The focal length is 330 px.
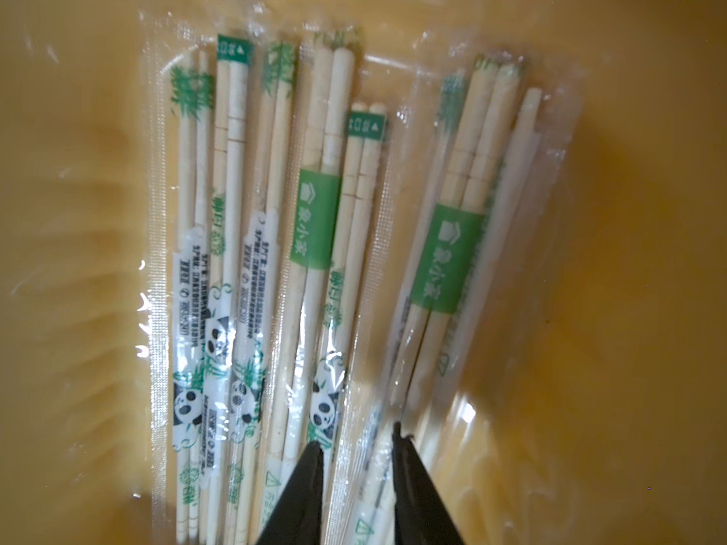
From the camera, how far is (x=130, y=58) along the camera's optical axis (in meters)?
0.10

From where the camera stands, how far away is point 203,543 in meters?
0.14

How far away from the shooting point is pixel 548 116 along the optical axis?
82 millimetres

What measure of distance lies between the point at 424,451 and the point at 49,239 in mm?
130

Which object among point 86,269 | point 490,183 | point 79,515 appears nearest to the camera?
point 490,183

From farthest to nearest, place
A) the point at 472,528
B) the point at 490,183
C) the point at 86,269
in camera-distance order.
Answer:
the point at 86,269 → the point at 490,183 → the point at 472,528

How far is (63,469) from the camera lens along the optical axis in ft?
0.40

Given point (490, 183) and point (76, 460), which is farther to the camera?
point (76, 460)

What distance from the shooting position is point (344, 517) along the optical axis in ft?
0.39

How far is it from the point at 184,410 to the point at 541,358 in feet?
0.42

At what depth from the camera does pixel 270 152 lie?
9.6 centimetres

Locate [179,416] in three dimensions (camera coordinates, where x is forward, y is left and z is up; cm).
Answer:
(12.7, 7.1, -5.2)

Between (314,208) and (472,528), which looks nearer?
(472,528)

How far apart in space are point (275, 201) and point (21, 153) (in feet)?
0.21

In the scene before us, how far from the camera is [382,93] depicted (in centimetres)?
8.8

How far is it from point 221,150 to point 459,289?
80 mm

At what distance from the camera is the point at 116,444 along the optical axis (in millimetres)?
137

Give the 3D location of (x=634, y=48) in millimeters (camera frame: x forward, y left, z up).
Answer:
(75, -62, 48)

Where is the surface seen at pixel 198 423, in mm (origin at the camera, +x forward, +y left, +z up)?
(129, 65, -56)

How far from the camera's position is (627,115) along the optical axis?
0.08m

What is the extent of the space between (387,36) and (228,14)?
4.5 cm

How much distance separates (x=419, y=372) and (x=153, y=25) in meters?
0.12

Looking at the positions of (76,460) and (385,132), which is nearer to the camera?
(385,132)
